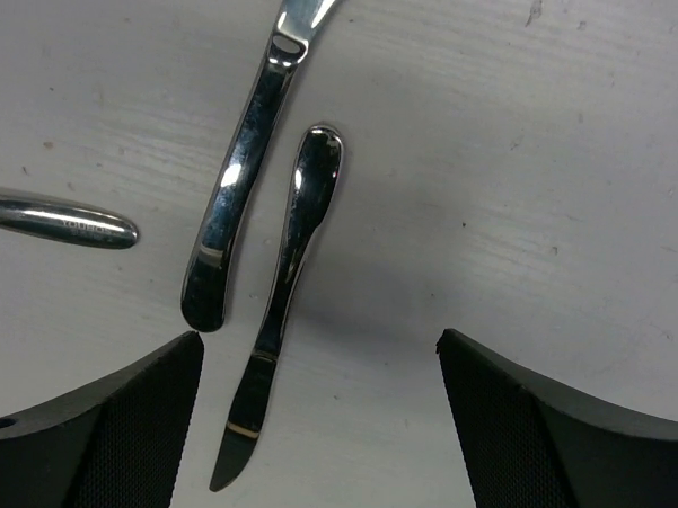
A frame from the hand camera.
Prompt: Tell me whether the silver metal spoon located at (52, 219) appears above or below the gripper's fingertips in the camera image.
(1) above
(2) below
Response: (1)

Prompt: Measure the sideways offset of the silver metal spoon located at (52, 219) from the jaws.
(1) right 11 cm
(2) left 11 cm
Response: (2)

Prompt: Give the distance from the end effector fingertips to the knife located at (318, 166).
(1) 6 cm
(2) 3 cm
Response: (1)

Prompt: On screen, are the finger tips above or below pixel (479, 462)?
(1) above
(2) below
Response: (1)

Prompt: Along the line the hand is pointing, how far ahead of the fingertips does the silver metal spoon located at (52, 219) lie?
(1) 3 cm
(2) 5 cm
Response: (2)

